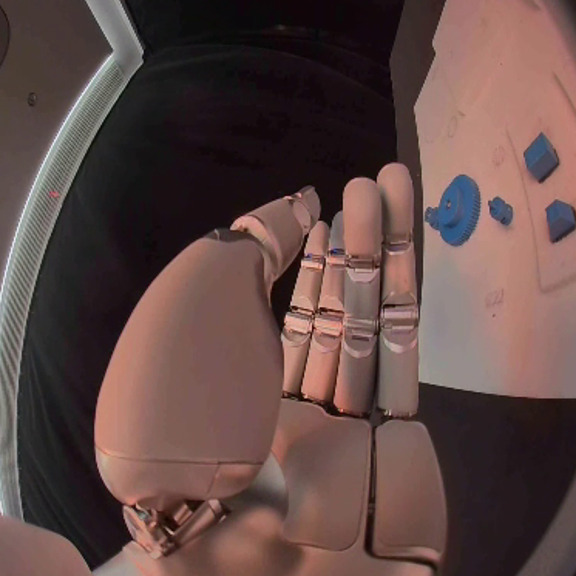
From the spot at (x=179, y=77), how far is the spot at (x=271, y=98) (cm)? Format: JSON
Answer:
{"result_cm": 55.3}
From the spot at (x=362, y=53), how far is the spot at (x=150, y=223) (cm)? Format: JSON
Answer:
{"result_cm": 122.6}
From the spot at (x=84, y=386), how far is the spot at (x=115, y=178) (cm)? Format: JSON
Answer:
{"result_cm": 78.9}
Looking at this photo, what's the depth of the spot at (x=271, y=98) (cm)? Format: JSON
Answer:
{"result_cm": 77.9}
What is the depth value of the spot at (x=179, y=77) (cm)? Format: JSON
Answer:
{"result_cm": 81.3}
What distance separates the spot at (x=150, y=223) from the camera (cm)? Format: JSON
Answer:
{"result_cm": 69.8}
